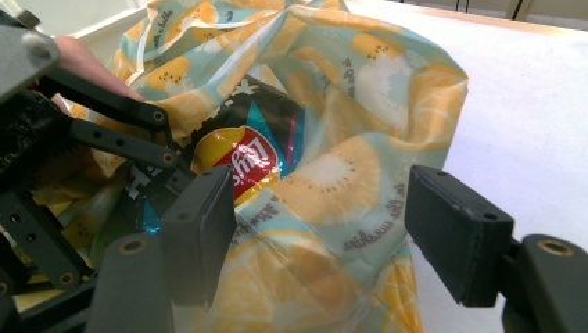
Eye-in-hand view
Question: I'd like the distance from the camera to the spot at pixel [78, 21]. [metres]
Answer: 0.496 metres

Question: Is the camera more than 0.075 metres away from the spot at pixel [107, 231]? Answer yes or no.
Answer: yes

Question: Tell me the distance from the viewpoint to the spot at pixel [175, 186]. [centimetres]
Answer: 14.8 centimetres

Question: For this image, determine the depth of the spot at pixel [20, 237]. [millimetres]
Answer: 103 millimetres

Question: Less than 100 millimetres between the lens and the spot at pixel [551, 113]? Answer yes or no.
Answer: no

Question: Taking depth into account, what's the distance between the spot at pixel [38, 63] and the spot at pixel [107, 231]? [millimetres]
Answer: 90 millimetres

